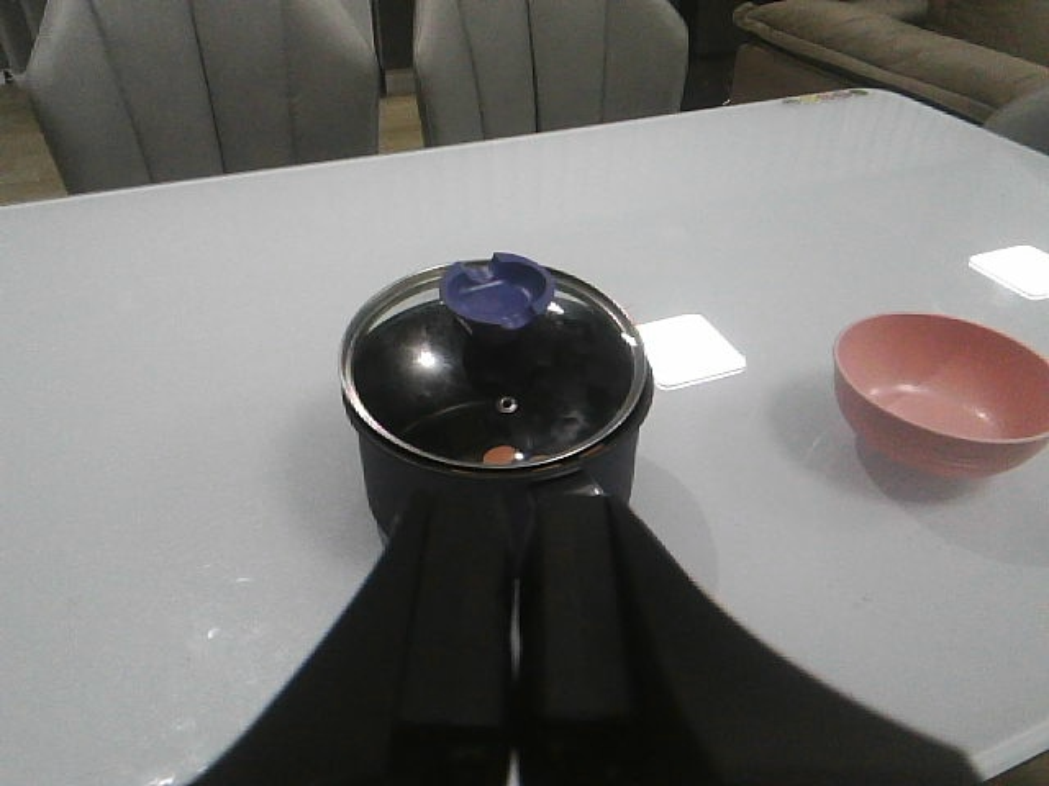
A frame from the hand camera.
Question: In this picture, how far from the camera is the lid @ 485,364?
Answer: 42.4 cm

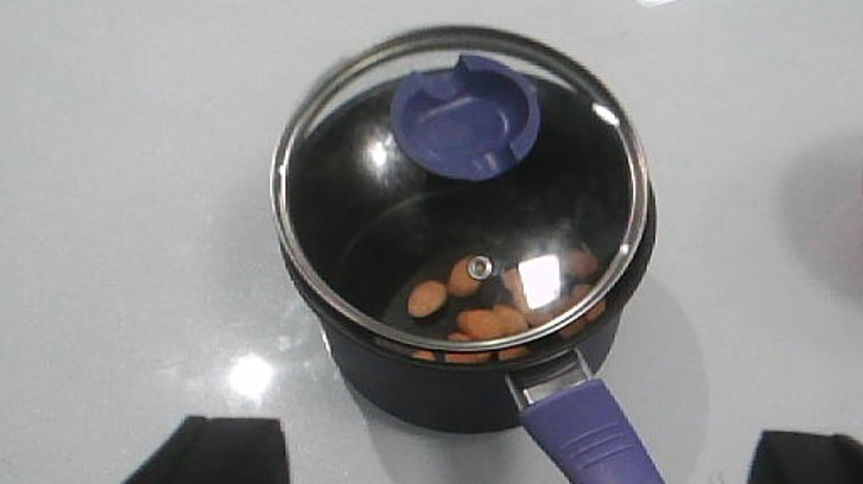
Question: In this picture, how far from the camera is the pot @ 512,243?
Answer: 36.3 cm

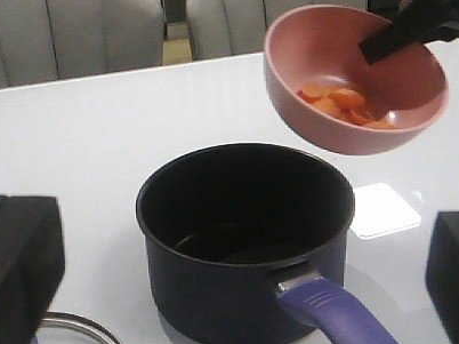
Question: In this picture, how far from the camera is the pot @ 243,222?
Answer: 53.4 cm

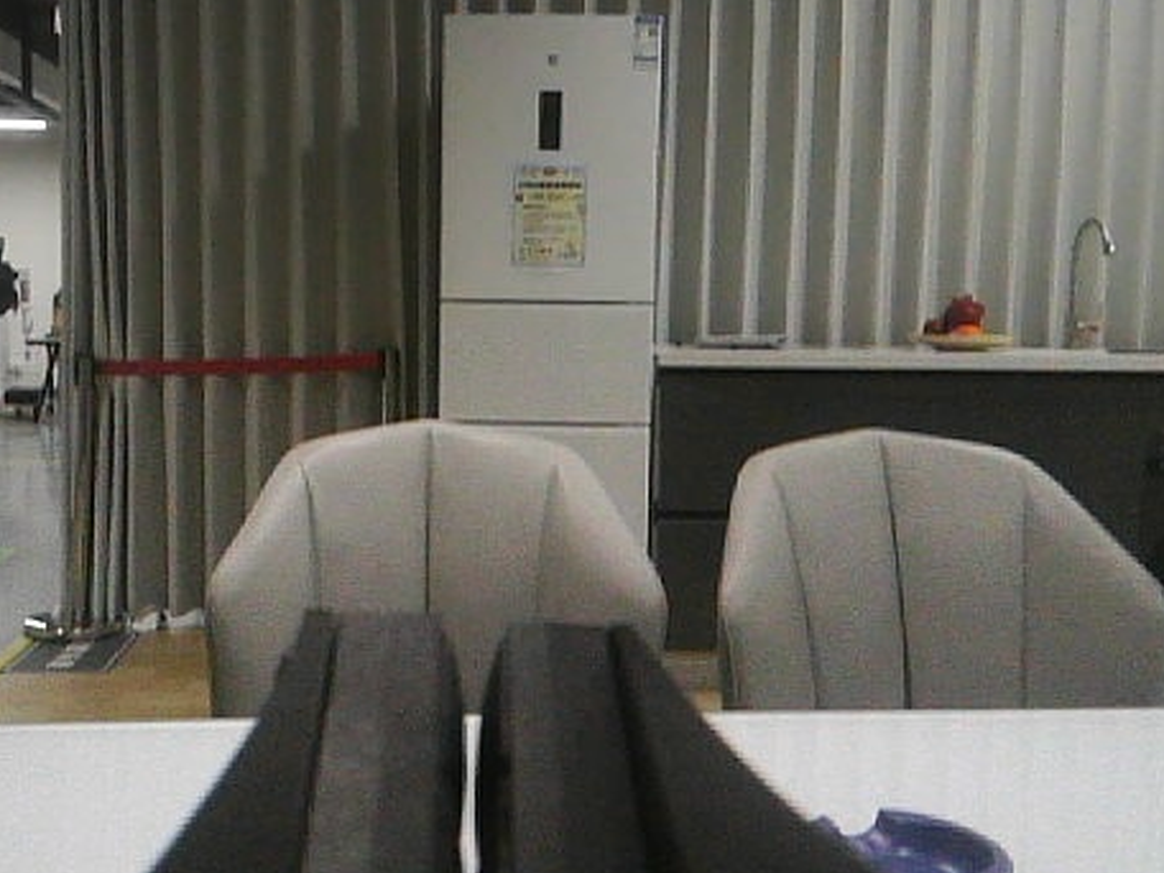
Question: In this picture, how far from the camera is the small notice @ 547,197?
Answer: 317.9 cm

